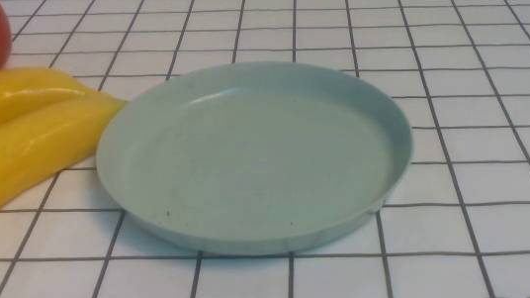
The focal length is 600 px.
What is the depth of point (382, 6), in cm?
57.3
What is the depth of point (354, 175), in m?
0.374
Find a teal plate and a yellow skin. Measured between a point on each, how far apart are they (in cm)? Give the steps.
Teal plate: pixel (253, 158), depth ≈ 39.0 cm
Yellow skin: pixel (53, 137), depth ≈ 36.6 cm
Gap across the image ≈ 11.9 cm
Depth gap = 39.0 − 36.6 = 2.4 cm
Straight-line distance = √(gap across the image² + depth gap²) = √(11.9² + 2.4²) = 12.1 cm
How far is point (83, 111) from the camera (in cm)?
38.4
